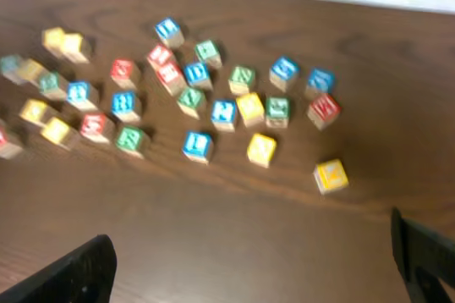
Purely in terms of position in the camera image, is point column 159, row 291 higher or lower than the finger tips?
lower
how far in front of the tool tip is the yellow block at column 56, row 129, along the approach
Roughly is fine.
about 29 cm
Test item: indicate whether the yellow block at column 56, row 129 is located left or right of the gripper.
left
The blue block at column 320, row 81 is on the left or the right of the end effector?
right
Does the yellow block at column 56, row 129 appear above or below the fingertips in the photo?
above
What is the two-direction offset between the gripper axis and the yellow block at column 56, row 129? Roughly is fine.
left: 27 cm; down: 7 cm
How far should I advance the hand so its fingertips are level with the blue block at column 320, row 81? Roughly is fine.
about 32 cm
